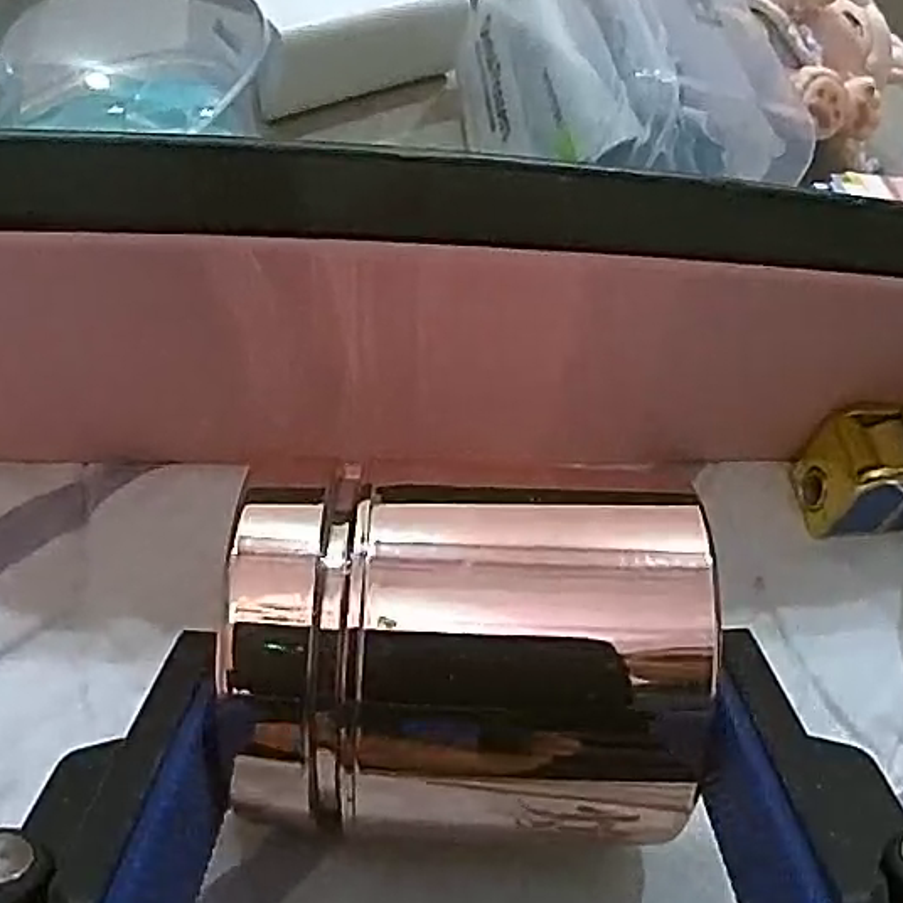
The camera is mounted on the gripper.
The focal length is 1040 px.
Camera depth of the rose-gold canister relative to the white box at (363, 12): closer.
In this shot, the vertical image direction of the rose-gold canister with respect to the white box at (363, 12) is down.
